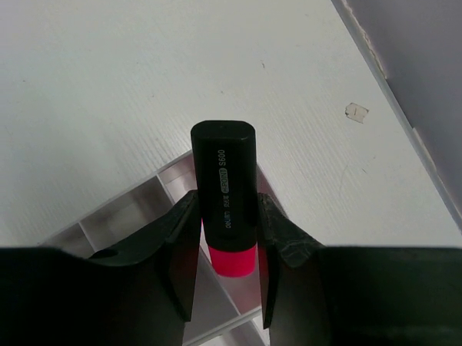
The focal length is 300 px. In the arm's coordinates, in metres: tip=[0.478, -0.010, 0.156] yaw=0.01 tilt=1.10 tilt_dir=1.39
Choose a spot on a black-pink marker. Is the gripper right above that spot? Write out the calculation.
Black-pink marker: pixel (224, 144)
Where the gripper would land: (229, 198)
Error right in the image ≈ -0.014 m
Error up in the image ≈ 0.018 m
Image right, in the arm's axes = (cos(yaw), sin(yaw)) = (cos(0.01), sin(0.01)) = (1.000, 0.010)
Image up, in the arm's axes = (-sin(yaw), cos(yaw)) = (-0.010, 1.000)
Move = error right × image right + error up × image up = -0.014 × (1.000, 0.010) + 0.018 × (-0.010, 1.000) = (-0.014, 0.018) m
New position = tip + move = (0.478, -0.010) + (-0.014, 0.018) = (0.464, 0.008) m
Length of the move = √((-0.014)² + 0.018²) = 0.023 m
Lined up (within 0.02 m)? 0.023 ≥ 0.02, so no
